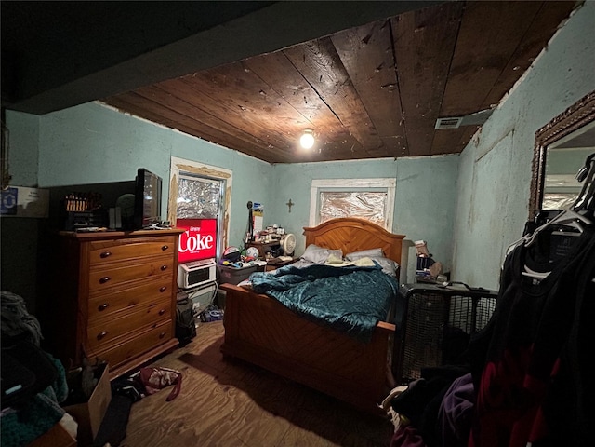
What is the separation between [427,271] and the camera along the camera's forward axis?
315 centimetres

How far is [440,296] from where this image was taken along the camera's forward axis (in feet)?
4.70

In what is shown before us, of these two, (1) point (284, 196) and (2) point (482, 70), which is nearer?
(2) point (482, 70)

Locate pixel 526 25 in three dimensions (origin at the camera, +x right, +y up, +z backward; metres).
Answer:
(0.98, 0.84, -1.01)

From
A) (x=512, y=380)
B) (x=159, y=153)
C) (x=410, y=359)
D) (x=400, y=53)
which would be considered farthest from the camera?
(x=159, y=153)

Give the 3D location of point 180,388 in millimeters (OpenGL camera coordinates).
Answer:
(-909, -1286, -1846)

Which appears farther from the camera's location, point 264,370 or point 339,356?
point 264,370

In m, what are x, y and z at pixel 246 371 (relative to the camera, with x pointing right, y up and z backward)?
(-0.45, -1.31, -2.11)

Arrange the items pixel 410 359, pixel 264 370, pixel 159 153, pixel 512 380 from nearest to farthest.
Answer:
pixel 512 380 < pixel 410 359 < pixel 264 370 < pixel 159 153

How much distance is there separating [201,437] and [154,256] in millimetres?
1394

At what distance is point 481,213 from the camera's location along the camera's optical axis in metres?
1.97

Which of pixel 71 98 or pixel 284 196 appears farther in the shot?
pixel 284 196

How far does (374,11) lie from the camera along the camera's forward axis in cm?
70

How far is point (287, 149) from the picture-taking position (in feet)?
10.7

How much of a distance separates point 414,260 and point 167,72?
3.54 metres

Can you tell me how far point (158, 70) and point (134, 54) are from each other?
107 mm

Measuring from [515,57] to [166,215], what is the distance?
124 inches

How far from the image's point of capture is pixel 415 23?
1034 mm

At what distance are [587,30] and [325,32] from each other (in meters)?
0.96

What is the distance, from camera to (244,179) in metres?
3.72

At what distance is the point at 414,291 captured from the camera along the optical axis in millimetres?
1451

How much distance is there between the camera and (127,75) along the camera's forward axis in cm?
113

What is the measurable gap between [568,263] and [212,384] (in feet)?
7.42
